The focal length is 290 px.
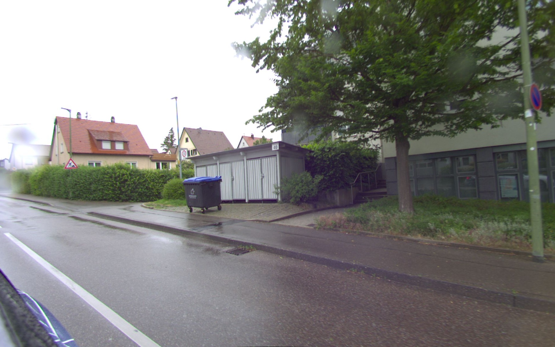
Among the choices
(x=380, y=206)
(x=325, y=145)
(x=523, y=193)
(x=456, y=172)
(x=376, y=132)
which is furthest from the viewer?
(x=325, y=145)

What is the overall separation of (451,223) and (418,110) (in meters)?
2.52

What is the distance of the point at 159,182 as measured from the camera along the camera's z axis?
21193 mm

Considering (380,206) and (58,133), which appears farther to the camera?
(58,133)

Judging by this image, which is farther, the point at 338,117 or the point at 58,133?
the point at 58,133

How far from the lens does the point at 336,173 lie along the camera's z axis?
11.8m

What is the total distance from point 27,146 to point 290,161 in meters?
76.8

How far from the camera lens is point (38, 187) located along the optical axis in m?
25.4

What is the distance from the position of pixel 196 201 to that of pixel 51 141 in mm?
40547

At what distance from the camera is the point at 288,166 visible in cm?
1143

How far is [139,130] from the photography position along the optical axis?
150 ft

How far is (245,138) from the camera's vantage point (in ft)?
212

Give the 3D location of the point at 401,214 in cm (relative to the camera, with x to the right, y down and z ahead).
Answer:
(322, 101, 722)

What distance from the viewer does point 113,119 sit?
43.9m

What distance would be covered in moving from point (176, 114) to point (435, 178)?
1435 centimetres

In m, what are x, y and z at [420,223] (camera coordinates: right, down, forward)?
(3.13, 1.06, 6.15)

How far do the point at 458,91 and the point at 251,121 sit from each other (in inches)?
222

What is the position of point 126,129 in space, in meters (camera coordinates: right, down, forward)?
(-22.58, -6.48, 44.45)

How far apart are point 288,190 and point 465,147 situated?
6.37 meters

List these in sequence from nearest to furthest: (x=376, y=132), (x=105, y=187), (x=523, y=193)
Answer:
1. (x=376, y=132)
2. (x=523, y=193)
3. (x=105, y=187)

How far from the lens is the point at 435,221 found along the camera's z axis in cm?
597

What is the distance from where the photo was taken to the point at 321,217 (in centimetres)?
898

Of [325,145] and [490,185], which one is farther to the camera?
[325,145]
